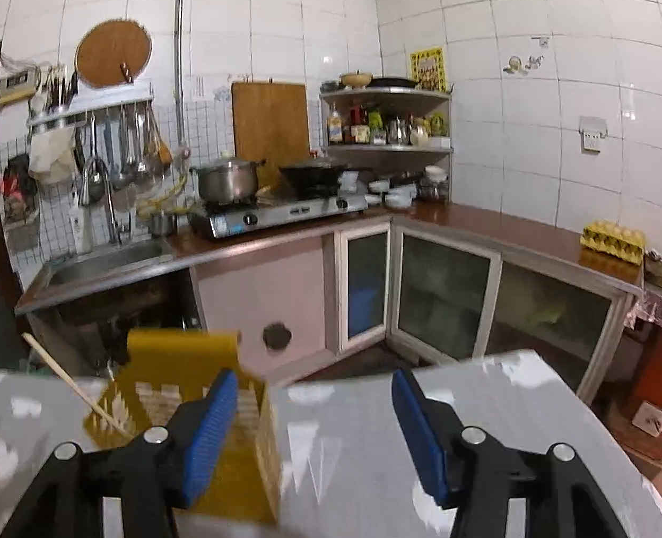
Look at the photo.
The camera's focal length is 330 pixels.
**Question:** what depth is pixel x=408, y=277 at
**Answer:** about 151.5cm

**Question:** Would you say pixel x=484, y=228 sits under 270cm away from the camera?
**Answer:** yes

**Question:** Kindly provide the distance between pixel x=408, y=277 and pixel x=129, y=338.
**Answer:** about 138.3cm

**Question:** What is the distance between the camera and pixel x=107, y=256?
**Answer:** about 106.2cm

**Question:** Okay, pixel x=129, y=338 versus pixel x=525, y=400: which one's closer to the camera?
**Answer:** pixel x=129, y=338

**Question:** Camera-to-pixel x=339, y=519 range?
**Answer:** about 23.7cm

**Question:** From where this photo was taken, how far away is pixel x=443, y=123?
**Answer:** about 167.0cm

